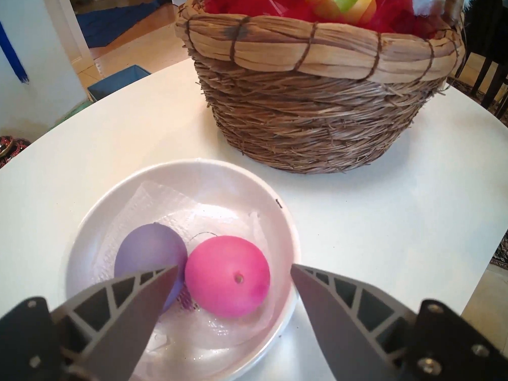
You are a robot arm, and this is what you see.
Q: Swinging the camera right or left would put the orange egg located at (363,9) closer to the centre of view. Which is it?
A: right
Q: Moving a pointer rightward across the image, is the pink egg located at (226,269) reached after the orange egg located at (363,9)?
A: no
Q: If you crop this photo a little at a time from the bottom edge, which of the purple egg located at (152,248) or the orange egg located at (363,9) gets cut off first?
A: the purple egg
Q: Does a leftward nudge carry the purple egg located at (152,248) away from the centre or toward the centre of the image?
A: away from the centre
